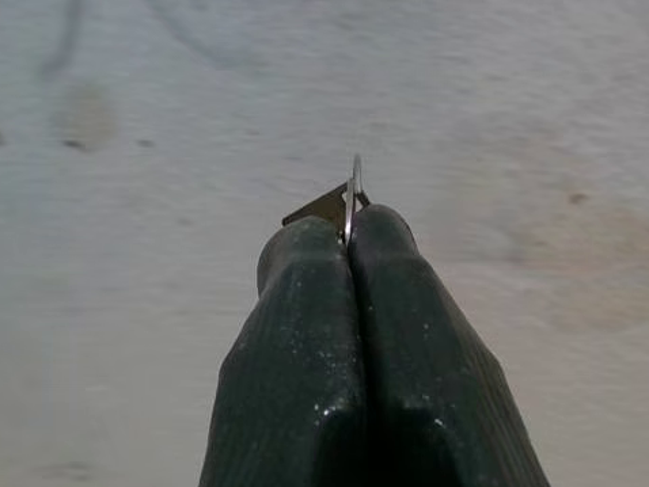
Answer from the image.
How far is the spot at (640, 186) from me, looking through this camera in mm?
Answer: 171 mm.
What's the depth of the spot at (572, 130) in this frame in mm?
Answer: 166 mm.
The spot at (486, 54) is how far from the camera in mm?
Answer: 159 mm.
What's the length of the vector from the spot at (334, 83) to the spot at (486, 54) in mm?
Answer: 46 mm.
